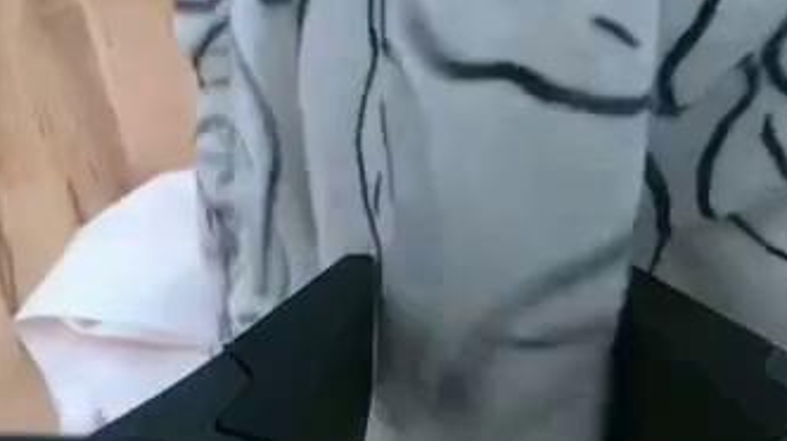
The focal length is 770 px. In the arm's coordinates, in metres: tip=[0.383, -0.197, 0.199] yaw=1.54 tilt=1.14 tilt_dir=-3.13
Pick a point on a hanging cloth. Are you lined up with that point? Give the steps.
Hanging cloth: at (548, 1)
Going straight down, the gripper lands at: (482, 283)
Error right in the image ≈ 0.008 m
Error up in the image ≈ 0.000 m
Image right, in the arm's axes = (cos(yaw), sin(yaw)) = (cos(1.54), sin(1.54)) = (0.031, 1.000)
Image up, in the arm's axes = (-sin(yaw), cos(yaw)) = (-1.000, 0.031)
Move = error right * image right + error up * image up = 0.008 * (0.031, 1.000) + 0.000 * (-1.000, 0.031) = (0.000, 0.008) m
Goal = tip + move = (0.383, -0.197) + (0.000, 0.008) = (0.383, -0.189) m
Distance to move = sqrt(0.000^2 + 0.008^2) = 0.008 m
Lined up (within 0.02 m)? 0.008 < 0.02, so yes
